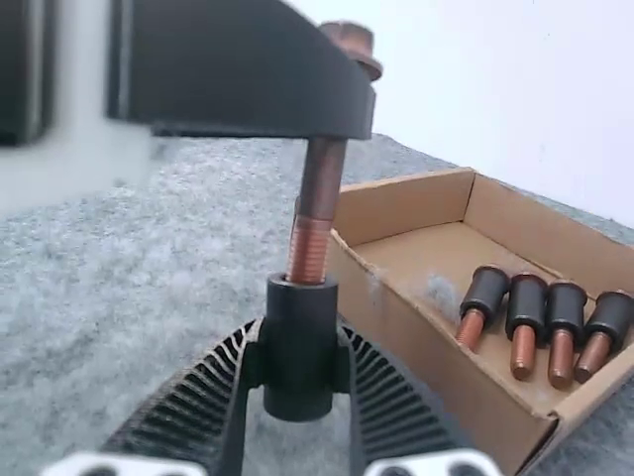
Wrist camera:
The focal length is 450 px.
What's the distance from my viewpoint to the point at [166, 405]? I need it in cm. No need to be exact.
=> That's 9 cm.
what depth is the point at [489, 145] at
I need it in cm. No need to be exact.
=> That's 42 cm.
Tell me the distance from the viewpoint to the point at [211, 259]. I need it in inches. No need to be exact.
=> It's about 10 in away.
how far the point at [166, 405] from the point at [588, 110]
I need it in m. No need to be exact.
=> I get 0.39 m.
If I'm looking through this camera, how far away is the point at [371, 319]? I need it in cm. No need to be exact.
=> Close to 19 cm.
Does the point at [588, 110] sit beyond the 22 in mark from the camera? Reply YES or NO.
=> NO.
